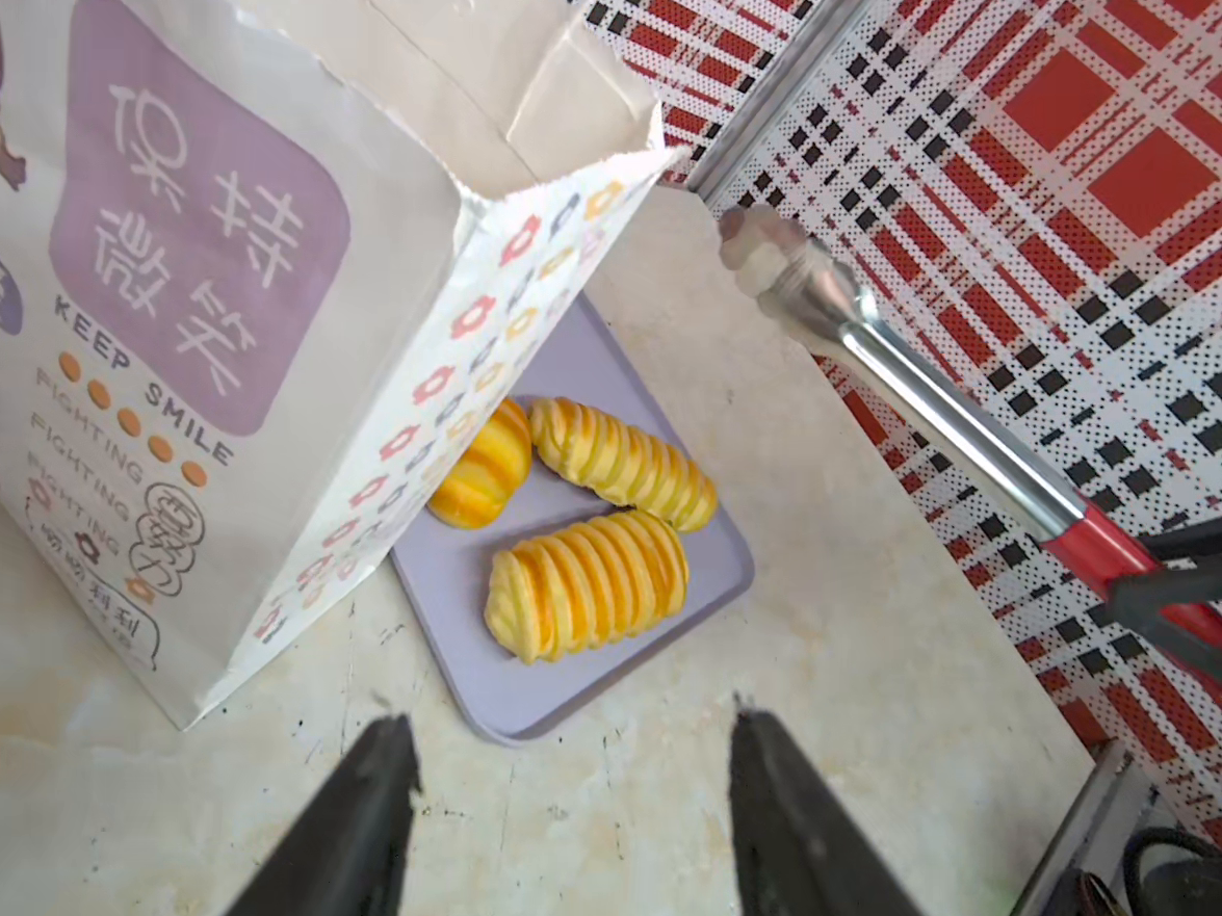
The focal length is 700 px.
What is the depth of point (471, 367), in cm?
20.1
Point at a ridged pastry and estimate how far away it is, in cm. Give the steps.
Pixel: (594, 450)
Endpoints: (605, 498), (637, 430)
Size in the image = sqrt((637 - 605)^2 + (498 - 430)^2) = 75 px
Physical size ≈ 4.8 cm
Depth = focal length * physical size / size in the image = 700 * 4.8 / 75 = 44.8 cm
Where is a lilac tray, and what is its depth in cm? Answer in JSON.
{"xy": [511, 697], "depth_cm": 36.7}
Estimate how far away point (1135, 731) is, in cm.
66.3
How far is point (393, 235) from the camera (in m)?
0.146
